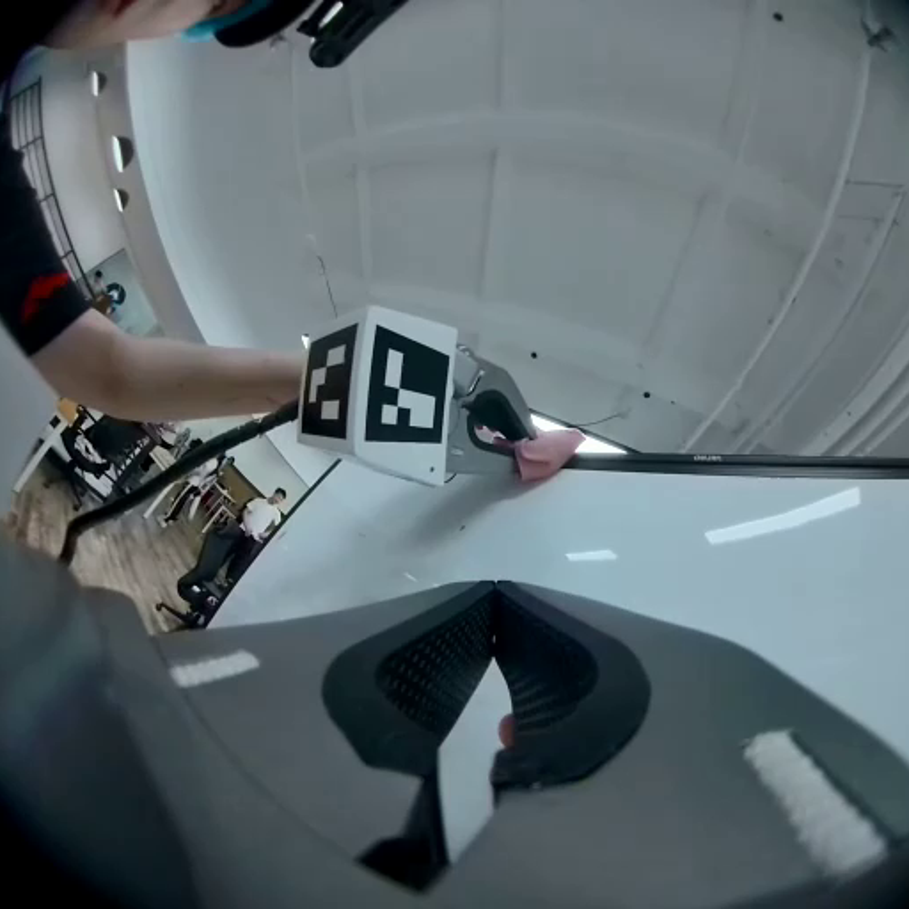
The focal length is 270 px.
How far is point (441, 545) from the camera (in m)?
0.218
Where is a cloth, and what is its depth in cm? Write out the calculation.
Pixel: (547, 451)
Edge pixels: (517, 466), (586, 439)
Size in the image = √((586 - 517)² + (466 - 439)²) = 74 px
Actual size ≈ 7.1 cm
Depth = focal length × actual size / size in the image = 270 × 7.1 / 74 = 25.9 cm
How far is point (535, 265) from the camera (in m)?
1.877
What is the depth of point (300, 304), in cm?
306.4
